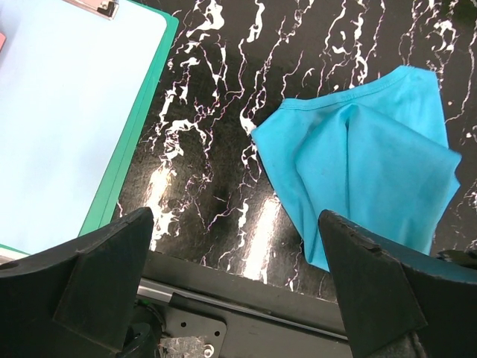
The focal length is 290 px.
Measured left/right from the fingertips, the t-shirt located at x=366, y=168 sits 13.2cm right.
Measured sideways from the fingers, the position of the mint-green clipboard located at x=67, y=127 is 19.6cm left.
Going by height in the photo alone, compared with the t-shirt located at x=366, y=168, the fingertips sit lower.
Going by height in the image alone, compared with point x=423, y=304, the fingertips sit higher.
